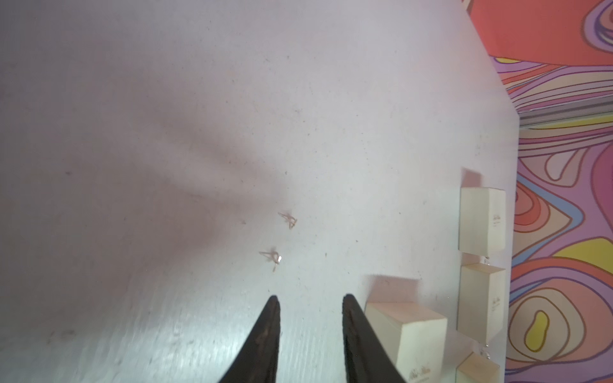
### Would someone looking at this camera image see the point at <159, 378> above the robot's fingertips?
nope

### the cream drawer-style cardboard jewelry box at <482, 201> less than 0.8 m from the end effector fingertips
yep

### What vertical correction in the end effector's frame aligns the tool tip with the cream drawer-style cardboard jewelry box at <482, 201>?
down 0.065 m

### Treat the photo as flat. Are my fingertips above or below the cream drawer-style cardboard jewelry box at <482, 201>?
below

